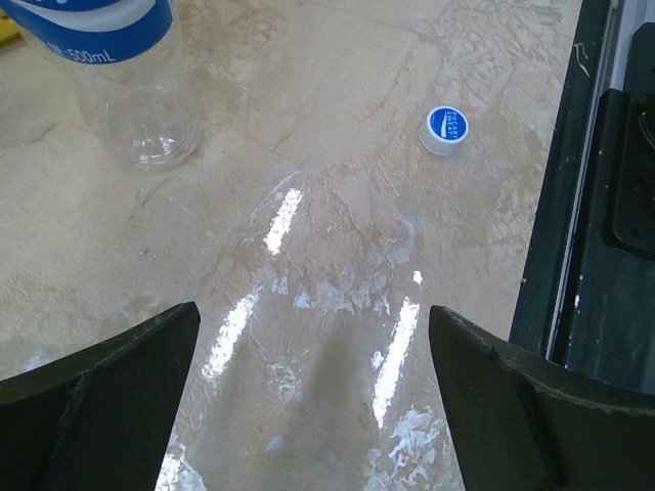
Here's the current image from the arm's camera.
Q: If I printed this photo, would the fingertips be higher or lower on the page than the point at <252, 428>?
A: The fingertips are higher in the photo.
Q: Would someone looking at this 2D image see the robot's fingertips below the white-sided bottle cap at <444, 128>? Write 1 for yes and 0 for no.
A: 1.
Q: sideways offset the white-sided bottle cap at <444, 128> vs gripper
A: To be in line with the white-sided bottle cap at <444, 128>, the fingertips should slide 3.2 inches right.
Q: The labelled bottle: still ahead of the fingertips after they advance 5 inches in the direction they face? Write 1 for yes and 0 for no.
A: 0
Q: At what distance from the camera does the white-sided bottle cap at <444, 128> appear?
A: From the look of it, the white-sided bottle cap at <444, 128> is 10.3 inches from the camera.
